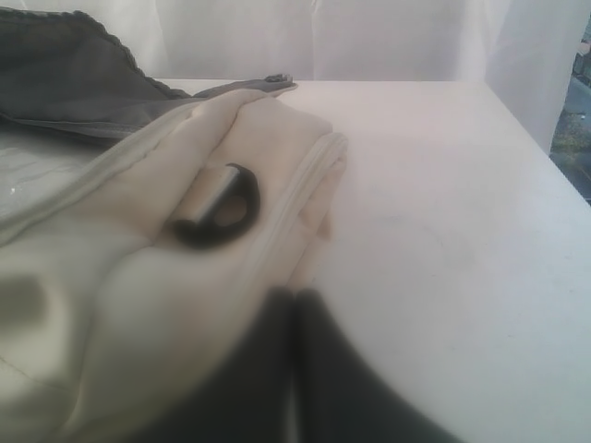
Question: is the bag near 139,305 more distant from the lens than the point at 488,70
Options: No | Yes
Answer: No

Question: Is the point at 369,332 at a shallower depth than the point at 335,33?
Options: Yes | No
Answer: Yes

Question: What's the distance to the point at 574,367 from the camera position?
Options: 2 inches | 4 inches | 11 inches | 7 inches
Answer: 11 inches

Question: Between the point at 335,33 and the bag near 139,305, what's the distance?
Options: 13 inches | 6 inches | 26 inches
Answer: 26 inches

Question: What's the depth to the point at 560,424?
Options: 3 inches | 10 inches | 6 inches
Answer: 10 inches

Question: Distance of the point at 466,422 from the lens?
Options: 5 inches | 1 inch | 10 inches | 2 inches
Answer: 10 inches

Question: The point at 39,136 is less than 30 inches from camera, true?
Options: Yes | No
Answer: Yes

